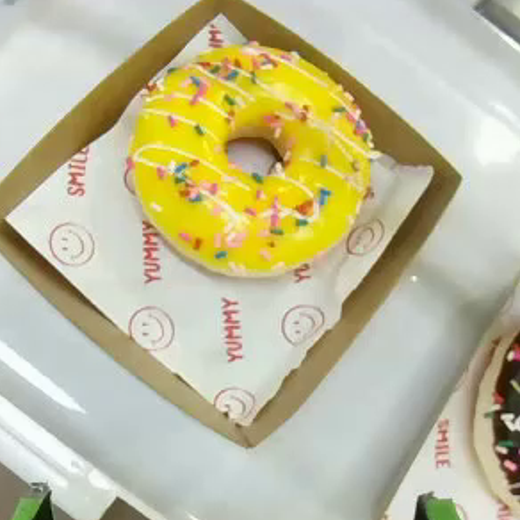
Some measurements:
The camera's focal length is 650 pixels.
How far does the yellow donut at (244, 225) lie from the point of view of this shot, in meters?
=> 0.225
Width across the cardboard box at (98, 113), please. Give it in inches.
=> 5.3
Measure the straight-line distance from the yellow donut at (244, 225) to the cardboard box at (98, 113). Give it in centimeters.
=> 7.5
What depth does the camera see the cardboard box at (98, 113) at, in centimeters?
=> 24.0
